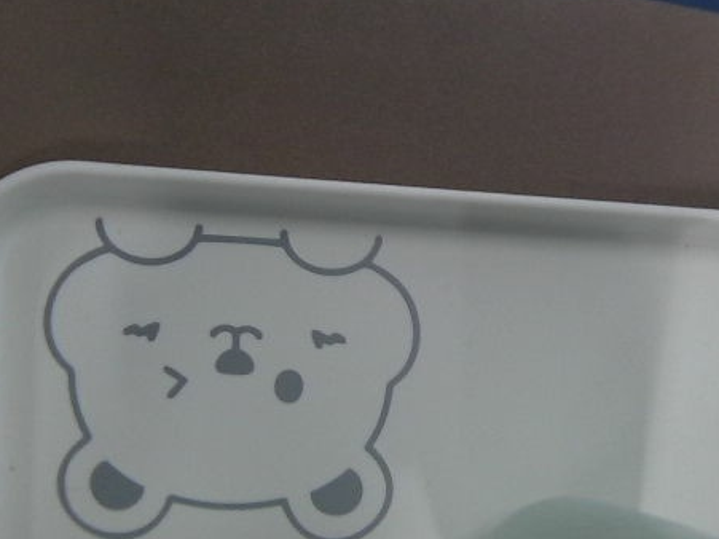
is the spot at pixel (324, 259) further away than 10 cm from cam -> yes
Find the distance between the spot at pixel (15, 115) and the spot at pixel (275, 168). -> around 7.0 cm
Tell me how far into the scene the spot at pixel (488, 75) sits, measured from the camera. -> around 20.8 cm
Work out how far the spot at pixel (487, 321) is from the camera's viewpoint. -> around 21.1 cm
Guess how far the spot at pixel (275, 168) is from the lens. -> around 20.7 cm
